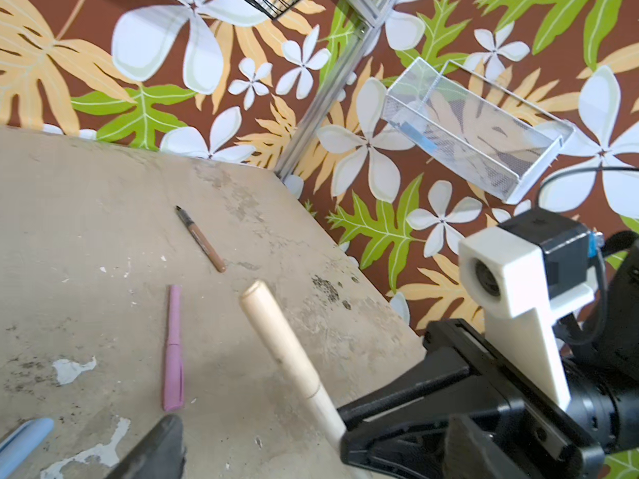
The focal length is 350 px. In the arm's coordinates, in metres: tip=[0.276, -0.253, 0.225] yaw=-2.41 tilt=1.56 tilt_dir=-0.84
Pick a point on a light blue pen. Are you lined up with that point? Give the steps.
Light blue pen: at (9, 455)
Where the gripper would land if lowered straight down: below the image
Error right in the image: about -0.090 m
Error up in the image: about 0.074 m
Image right, in the arm's axes = (cos(yaw), sin(yaw)) = (cos(-2.41), sin(-2.41)) = (-0.744, -0.668)
Image up, in the arm's axes = (-sin(yaw), cos(yaw)) = (0.668, -0.744)
Move = error right * image right + error up * image up = -0.090 * (-0.744, -0.668) + 0.074 * (0.668, -0.744) = (0.116, 0.005) m
Target = tip + move = (0.276, -0.253) + (0.116, 0.005) = (0.392, -0.248) m
Length of the move = sqrt(0.116^2 + 0.005^2) = 0.116 m
Lined up (within 0.02 m)? 0.116 >= 0.02, so no
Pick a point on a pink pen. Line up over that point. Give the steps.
Pink pen: at (174, 348)
Where the gripper would land if lowered straight down: below the image
Error right in the image: about -0.028 m
Error up in the image: about 0.189 m
Image right, in the arm's axes = (cos(yaw), sin(yaw)) = (cos(-2.41), sin(-2.41)) = (-0.744, -0.668)
Image up, in the arm's axes = (-sin(yaw), cos(yaw)) = (0.668, -0.744)
Move = error right * image right + error up * image up = -0.028 * (-0.744, -0.668) + 0.189 * (0.668, -0.744) = (0.147, -0.122) m
Target = tip + move = (0.276, -0.253) + (0.147, -0.122) = (0.423, -0.375) m
Length of the move = sqrt(0.147^2 + (-0.122)^2) = 0.191 m
Lined up before moving (within 0.02 m)? 0.191 >= 0.02, so no
